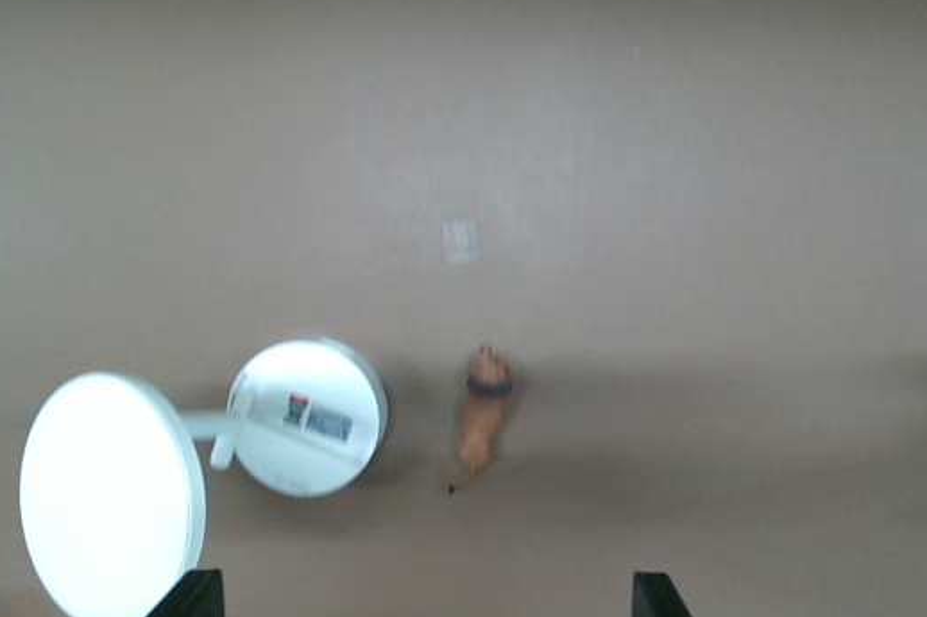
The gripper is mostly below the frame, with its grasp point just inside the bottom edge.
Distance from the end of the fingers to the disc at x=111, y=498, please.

Around 217 mm to the disc at x=111, y=498.

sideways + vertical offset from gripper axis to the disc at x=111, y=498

Move the gripper 156 mm left and 30 mm down.

